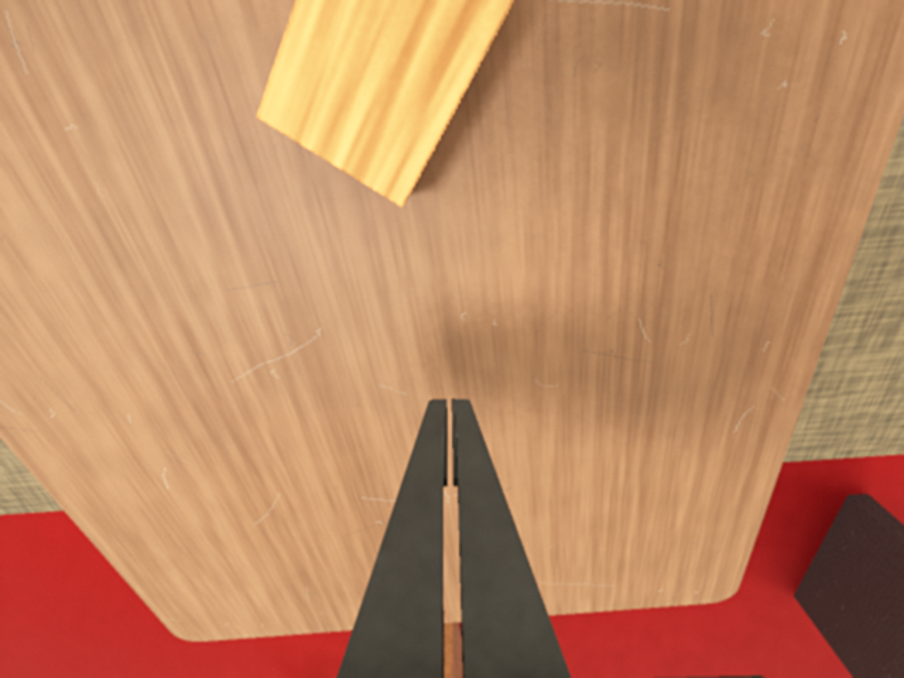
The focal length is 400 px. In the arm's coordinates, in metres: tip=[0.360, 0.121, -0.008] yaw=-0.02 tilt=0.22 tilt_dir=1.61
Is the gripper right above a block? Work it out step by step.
Block: at (377, 81)
Where the gripper would land: (449, 329)
Gap right in the picture ≈ -0.020 m
Gap up in the picture ≈ 0.097 m
Picture right, in the arm's axes = (cos(yaw), sin(yaw)) = (cos(-0.02), sin(-0.02)) = (1.000, -0.020)
Picture up, in the arm's axes = (-sin(yaw), cos(yaw)) = (0.020, 1.000)
Move = gap right · picture right + gap up · picture up = -0.020 · (1.000, -0.020) + 0.097 · (0.020, 1.000) = (-0.018, 0.097) m
Target = tip + move = (0.360, 0.121) + (-0.018, 0.097) = (0.342, 0.218) m
Length of the move = √((-0.018)² + 0.097²) = 0.099 m
Lined up (within 0.02 m)? 0.099 ≥ 0.02, so no
